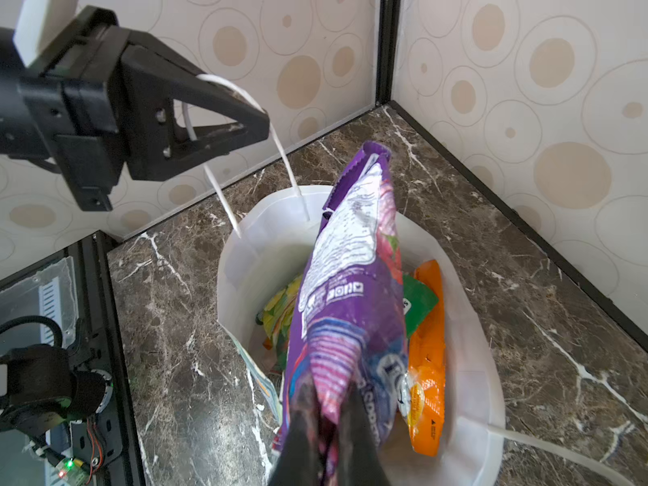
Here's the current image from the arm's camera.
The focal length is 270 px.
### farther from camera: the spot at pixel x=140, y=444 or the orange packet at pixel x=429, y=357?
spot at pixel x=140, y=444

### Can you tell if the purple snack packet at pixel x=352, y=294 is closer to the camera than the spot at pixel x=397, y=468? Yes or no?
Yes.

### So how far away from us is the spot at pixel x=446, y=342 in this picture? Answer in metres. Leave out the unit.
0.210

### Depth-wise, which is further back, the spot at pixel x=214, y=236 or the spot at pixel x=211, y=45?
spot at pixel x=214, y=236

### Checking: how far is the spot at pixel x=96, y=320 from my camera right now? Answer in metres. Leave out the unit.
0.504

